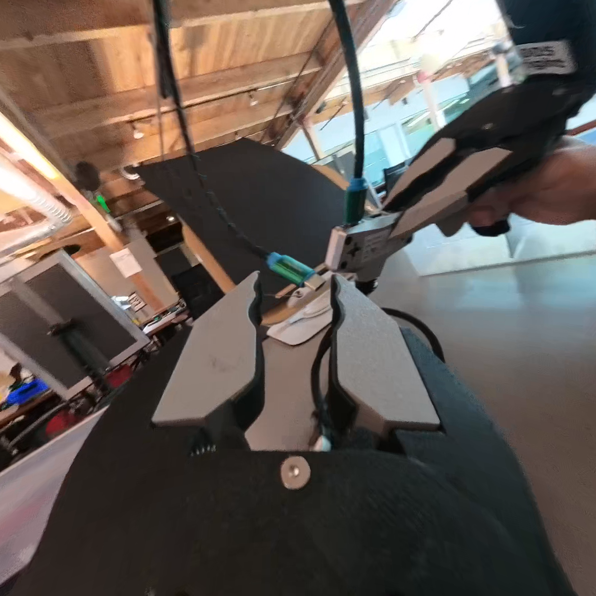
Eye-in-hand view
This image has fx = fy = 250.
From the viewpoint of this photo, the switch box located at (x=358, y=246) is 8.3 inches away.
Relative to the camera, the spot at (x=552, y=6) sits at a depth of 5.8 inches.
In this image, the depth of the spot at (x=75, y=15) is roughly 84.3 inches.
The distance between the lens and the spot at (x=174, y=123) is 178.5 inches.
Of the spot at (x=575, y=469) and the spot at (x=402, y=370), the shallower in depth is the spot at (x=402, y=370).
